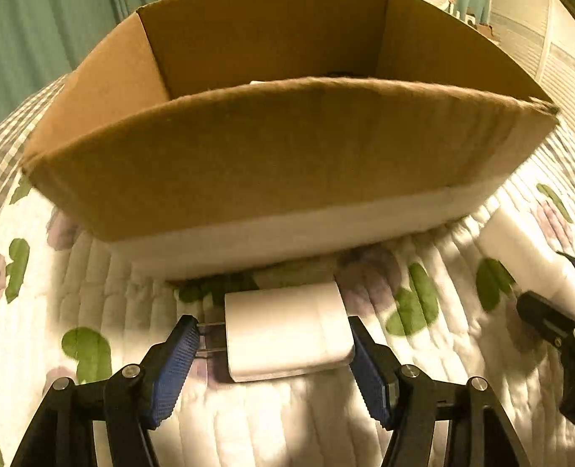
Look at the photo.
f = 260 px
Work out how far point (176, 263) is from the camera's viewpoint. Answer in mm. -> Depth: 82 millimetres.
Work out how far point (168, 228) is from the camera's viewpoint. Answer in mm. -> Depth: 62 millimetres.
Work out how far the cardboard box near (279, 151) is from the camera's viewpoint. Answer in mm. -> Depth: 48 millimetres.
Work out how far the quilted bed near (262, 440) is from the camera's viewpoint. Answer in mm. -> Depth: 82 millimetres.
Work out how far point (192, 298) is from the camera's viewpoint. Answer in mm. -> Depth: 116 millimetres.
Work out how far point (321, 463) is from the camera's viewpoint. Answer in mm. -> Depth: 77 millimetres.
